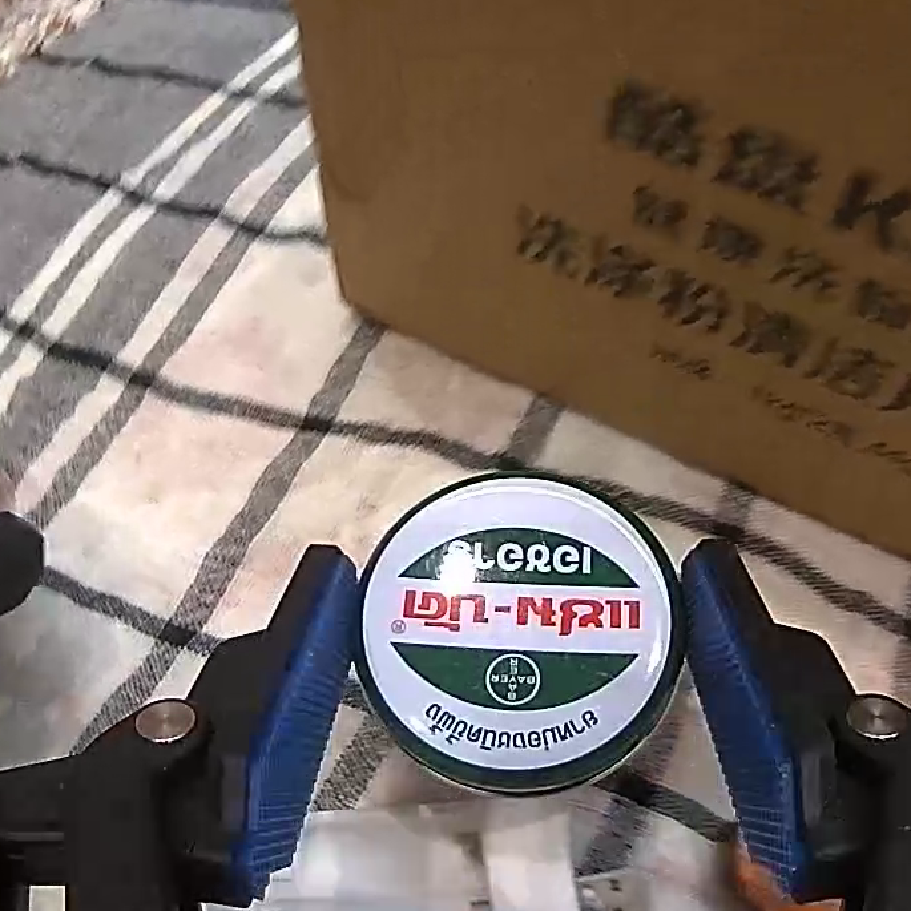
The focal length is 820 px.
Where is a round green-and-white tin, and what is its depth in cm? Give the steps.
Position in the image: (521, 611)
Opposite edges: (362, 620), (683, 649)
Apparent span = √((683 - 362)² + (649 - 620)²) = 322 px
Physical span ≈ 4.5 cm
Distance = focal length × physical span / apparent span = 820 × 4.5 / 322 = 11.5 cm
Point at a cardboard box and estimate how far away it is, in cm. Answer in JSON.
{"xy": [810, 88], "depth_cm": 10.3}
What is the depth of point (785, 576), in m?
0.171
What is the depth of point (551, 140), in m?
0.134
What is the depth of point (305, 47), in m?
0.146
